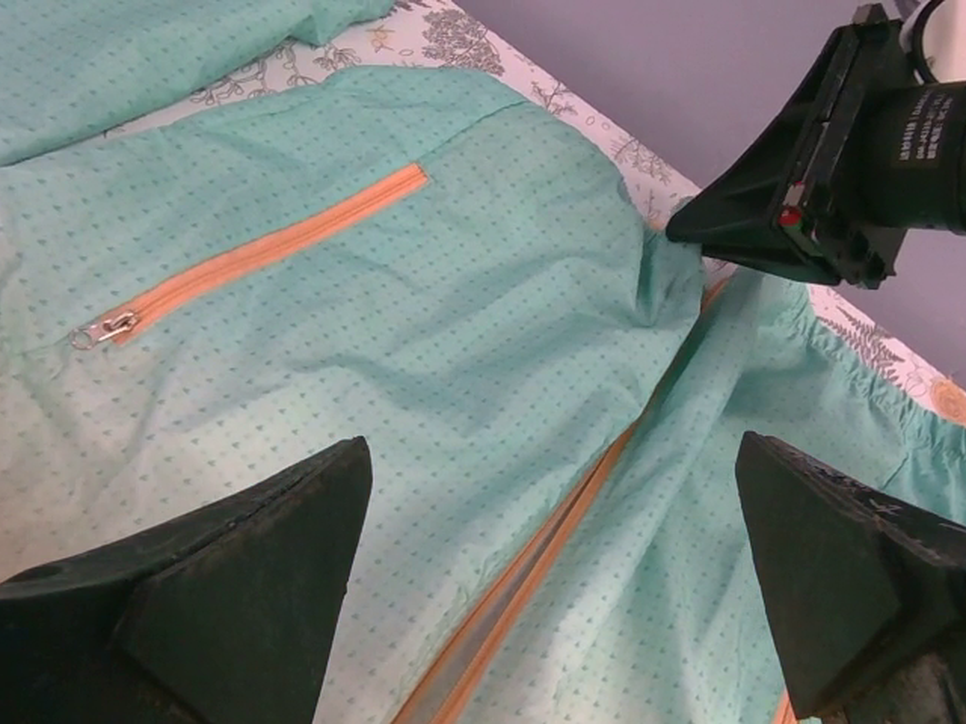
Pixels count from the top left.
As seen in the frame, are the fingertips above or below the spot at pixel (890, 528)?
above
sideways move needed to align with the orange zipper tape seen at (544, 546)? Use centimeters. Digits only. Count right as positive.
-0.6
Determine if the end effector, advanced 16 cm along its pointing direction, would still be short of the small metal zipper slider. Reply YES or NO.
NO
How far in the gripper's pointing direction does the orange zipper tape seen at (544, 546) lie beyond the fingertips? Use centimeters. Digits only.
3.1
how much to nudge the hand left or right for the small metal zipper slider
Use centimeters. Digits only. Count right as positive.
-16.4
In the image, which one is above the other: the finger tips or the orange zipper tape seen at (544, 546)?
the finger tips
